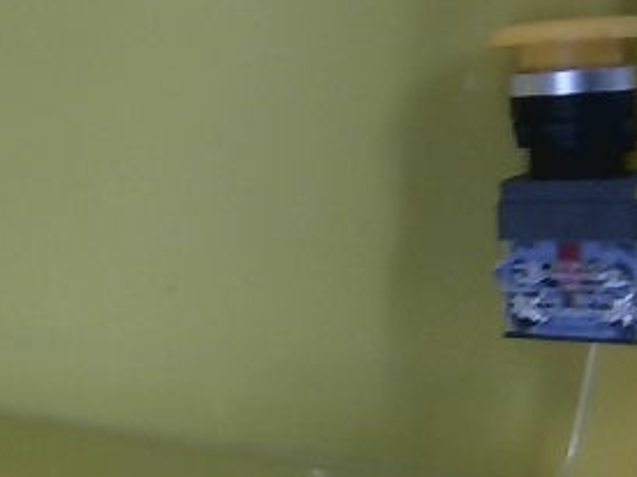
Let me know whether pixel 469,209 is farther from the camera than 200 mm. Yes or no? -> yes
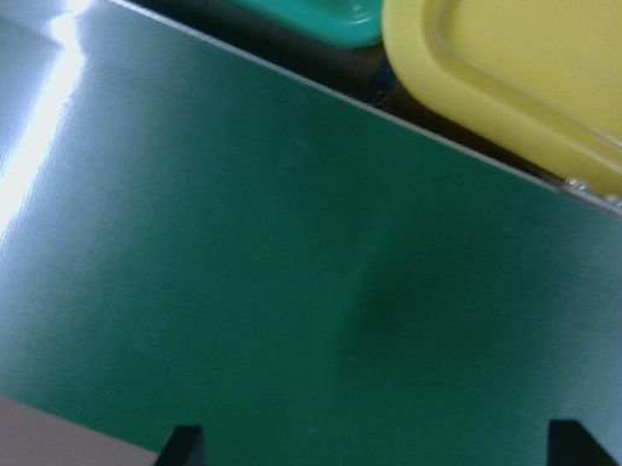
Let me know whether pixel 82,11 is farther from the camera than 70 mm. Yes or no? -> yes
